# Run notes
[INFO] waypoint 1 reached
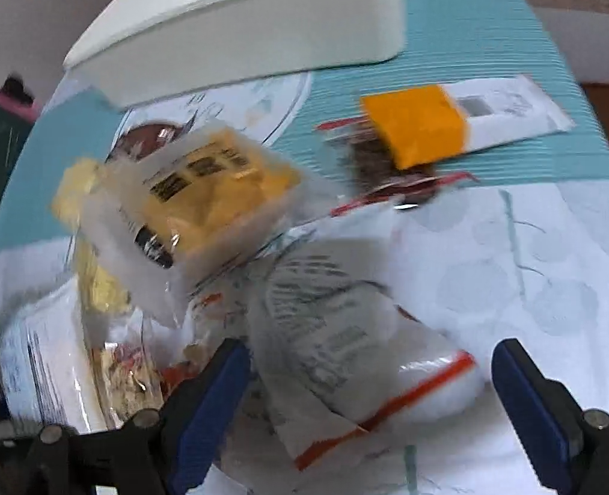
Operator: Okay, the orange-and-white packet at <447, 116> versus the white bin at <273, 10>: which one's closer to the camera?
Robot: the orange-and-white packet
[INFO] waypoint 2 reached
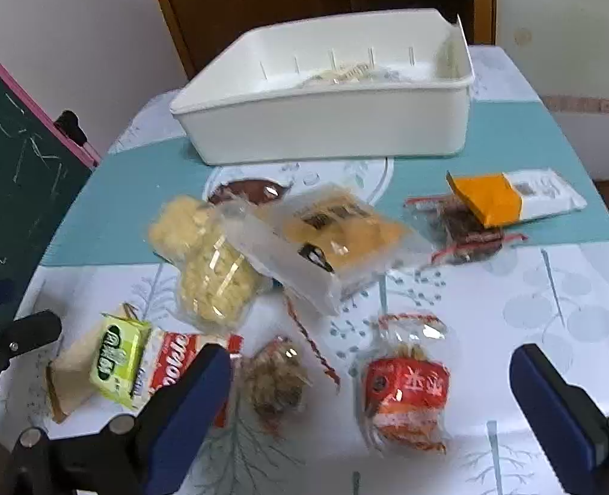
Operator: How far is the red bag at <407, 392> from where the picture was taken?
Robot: 0.179 m
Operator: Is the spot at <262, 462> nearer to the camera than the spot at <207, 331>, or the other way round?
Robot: the spot at <262, 462>
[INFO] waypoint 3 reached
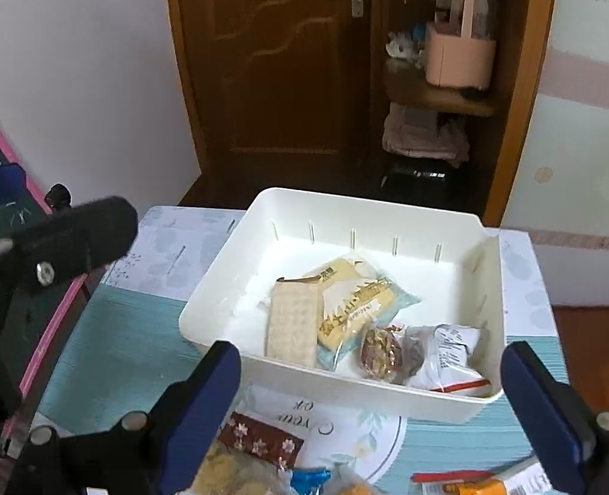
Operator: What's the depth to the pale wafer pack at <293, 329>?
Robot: 0.394 m
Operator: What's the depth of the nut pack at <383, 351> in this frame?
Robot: 0.369 m
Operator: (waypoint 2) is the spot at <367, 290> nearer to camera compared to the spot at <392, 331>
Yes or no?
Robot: no
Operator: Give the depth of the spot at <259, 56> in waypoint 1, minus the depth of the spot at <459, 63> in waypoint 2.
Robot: -0.099 m
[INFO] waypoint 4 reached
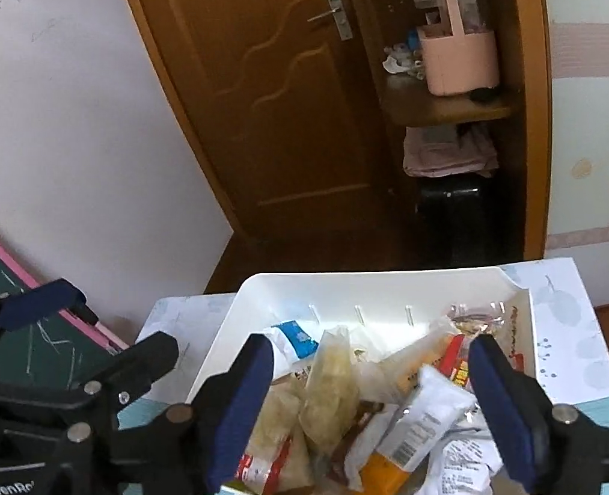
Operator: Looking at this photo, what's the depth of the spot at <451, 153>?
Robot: 1.008 m
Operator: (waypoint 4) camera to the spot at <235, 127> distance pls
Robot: 1.502 m
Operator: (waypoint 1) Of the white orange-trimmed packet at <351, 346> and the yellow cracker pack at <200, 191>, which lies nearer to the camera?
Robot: the white orange-trimmed packet
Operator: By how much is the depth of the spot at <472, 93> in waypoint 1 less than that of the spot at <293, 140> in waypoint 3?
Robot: 1.471 m
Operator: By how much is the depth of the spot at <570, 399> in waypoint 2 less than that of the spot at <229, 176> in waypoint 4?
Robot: 1.618 m
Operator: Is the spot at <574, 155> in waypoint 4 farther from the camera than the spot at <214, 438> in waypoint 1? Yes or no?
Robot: yes
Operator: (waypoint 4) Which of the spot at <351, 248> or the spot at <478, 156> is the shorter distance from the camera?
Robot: the spot at <478, 156>
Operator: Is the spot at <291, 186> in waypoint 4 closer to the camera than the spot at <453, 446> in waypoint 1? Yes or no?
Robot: no
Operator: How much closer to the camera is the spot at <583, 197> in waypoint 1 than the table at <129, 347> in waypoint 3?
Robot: 0.279 m
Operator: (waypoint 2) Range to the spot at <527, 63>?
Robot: 0.793 m
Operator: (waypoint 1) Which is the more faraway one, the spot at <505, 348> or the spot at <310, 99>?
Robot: the spot at <310, 99>
